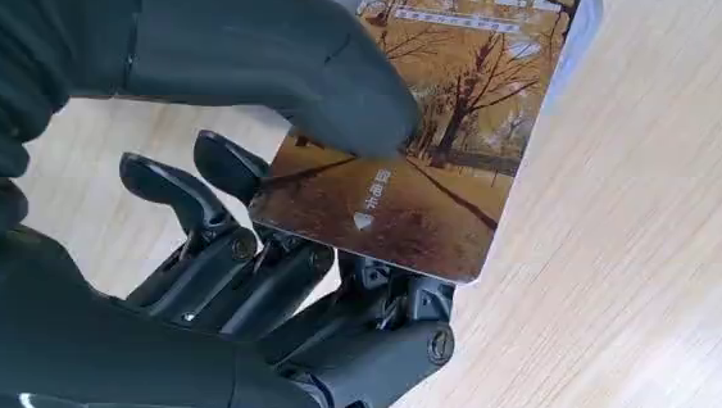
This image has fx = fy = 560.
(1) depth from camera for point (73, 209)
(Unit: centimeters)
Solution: Point (73, 209) sits about 19.9 cm away.
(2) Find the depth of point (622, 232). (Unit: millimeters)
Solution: 248 mm from the camera.
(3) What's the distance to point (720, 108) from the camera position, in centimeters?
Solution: It's about 22.6 cm away.
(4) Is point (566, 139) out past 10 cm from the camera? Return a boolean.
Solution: True
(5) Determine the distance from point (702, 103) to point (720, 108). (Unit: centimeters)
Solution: The distance is about 1.0 cm.
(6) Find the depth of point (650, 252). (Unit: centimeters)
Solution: That's 25.7 cm.
